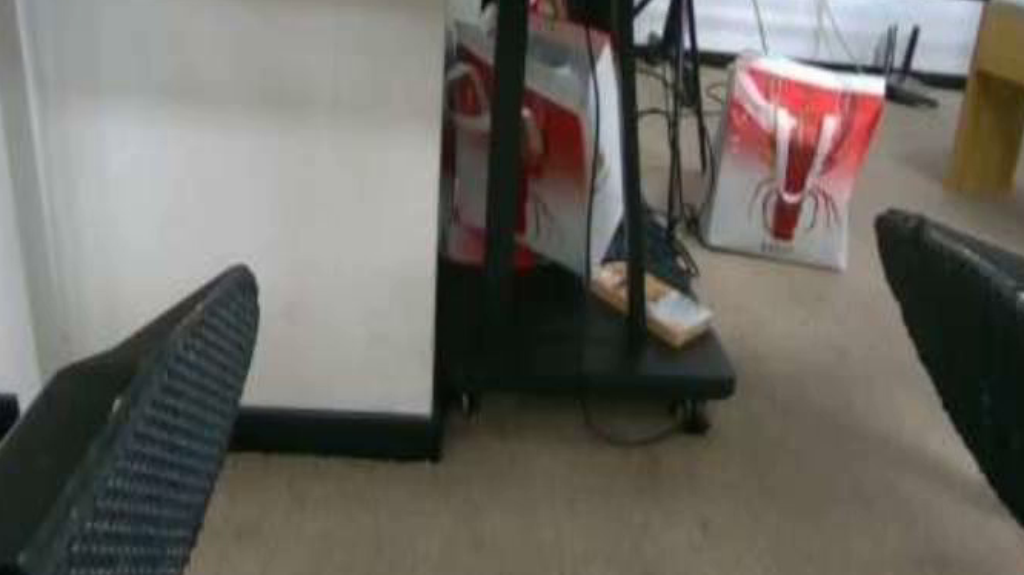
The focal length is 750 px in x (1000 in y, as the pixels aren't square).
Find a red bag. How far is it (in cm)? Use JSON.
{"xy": [792, 160], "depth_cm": 145.5}
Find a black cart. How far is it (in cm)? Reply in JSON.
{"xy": [511, 99], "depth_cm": 95.8}
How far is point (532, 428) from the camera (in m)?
1.03
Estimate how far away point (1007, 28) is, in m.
1.87
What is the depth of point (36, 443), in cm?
7.7
